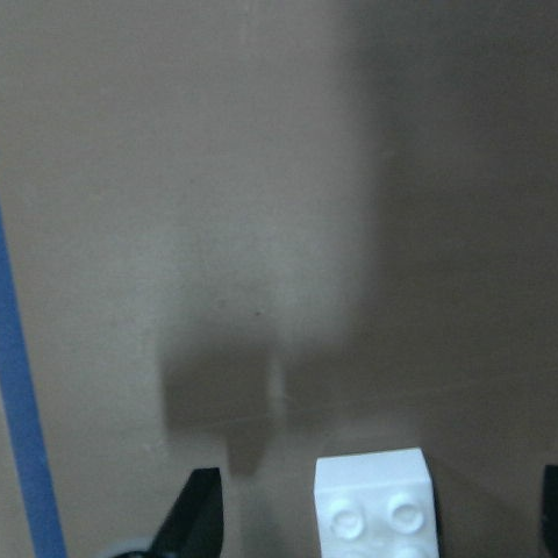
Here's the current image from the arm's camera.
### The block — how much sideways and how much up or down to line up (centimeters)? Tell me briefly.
I'd say 0.3 centimetres to the left and 1.2 centimetres down.

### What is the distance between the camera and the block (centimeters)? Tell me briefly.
About 16.1 centimetres from the camera.

